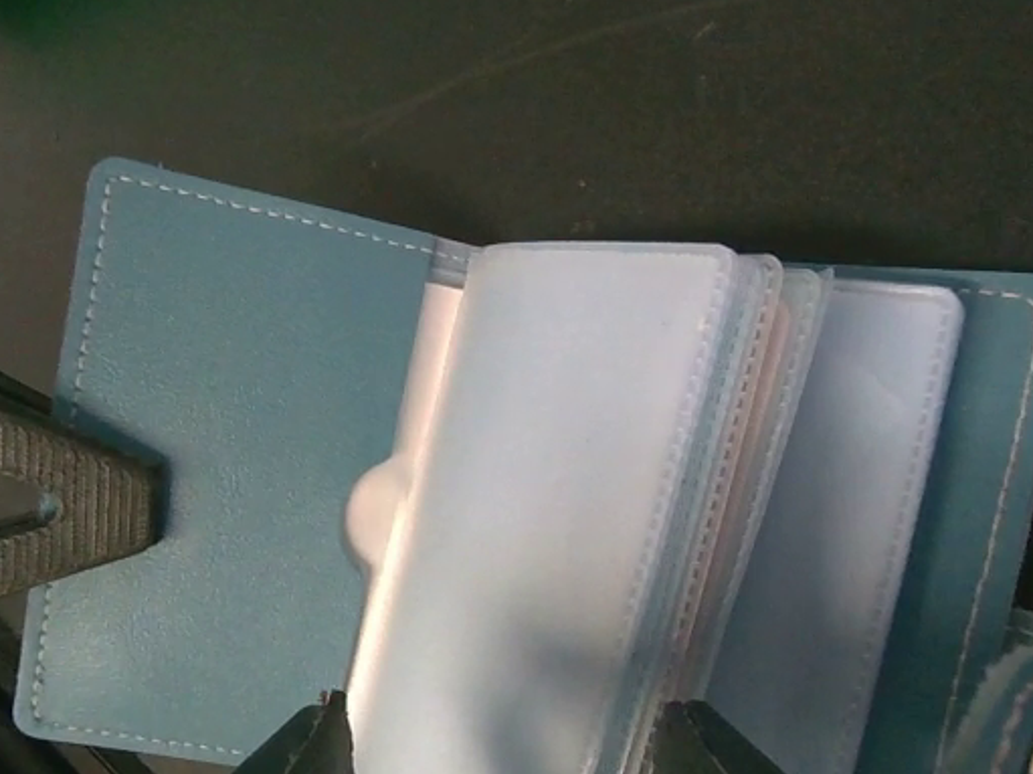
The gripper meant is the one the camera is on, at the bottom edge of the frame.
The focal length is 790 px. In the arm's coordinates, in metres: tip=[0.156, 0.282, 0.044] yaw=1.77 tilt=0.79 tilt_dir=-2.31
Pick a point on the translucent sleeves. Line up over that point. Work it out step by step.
Translucent sleeves: at (550, 508)
Spot straight below the gripper: (537, 733)
Gap right in the image ≈ 0.001 m
Gap up in the image ≈ 0.029 m
Image right, in the arm's axes = (cos(yaw), sin(yaw)) = (cos(1.77), sin(1.77)) = (-0.198, 0.980)
Image up, in the arm's axes = (-sin(yaw), cos(yaw)) = (-0.980, -0.198)
Move = gap right × image right + gap up × image up = 0.001 × (-0.198, 0.980) + 0.029 × (-0.980, -0.198) = (-0.029, -0.005) m
Goal = tip + move = (0.156, 0.282) + (-0.029, -0.005) = (0.127, 0.277) m
Distance to move = √((-0.029)² + (-0.005)²) = 0.029 m
Lined up before the move (within 0.02 m)? 0.029 ≥ 0.02, so no
